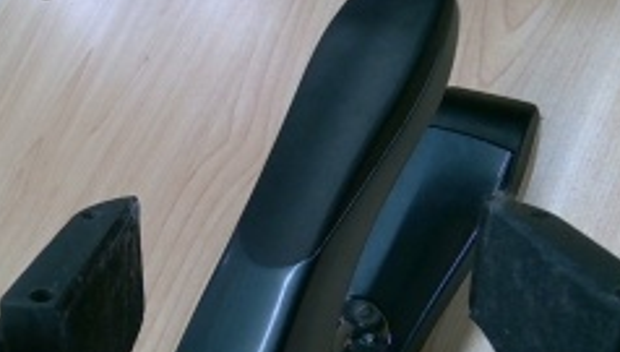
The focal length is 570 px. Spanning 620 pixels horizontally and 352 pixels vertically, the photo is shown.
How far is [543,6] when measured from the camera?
251mm

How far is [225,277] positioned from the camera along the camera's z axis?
0.502 ft

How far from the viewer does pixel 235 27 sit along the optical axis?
334 mm

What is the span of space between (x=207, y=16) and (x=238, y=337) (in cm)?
25.2

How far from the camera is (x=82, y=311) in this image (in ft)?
0.238

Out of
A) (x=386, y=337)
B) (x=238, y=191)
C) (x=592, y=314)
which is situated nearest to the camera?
(x=592, y=314)

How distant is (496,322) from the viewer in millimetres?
97

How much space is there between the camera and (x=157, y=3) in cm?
38.1

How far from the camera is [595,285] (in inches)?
2.91

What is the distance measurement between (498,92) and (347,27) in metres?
0.106

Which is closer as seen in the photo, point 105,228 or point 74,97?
point 105,228

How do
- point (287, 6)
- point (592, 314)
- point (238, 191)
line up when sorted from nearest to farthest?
point (592, 314) < point (238, 191) < point (287, 6)

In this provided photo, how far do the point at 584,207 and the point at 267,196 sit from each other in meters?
0.122

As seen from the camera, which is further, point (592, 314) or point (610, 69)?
point (610, 69)

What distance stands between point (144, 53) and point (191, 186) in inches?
4.61

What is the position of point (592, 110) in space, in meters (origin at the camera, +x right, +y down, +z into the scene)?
(0.104, -0.024, 0.223)

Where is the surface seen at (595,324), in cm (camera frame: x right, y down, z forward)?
(3.5, 1.9, 7.3)

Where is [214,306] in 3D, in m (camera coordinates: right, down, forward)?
(-0.026, 0.036, 0.152)

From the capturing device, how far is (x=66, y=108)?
38.0 cm

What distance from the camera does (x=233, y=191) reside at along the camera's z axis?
28.4 centimetres

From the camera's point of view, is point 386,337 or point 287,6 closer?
point 386,337

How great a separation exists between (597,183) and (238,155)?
161mm

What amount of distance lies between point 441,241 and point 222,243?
0.360 ft
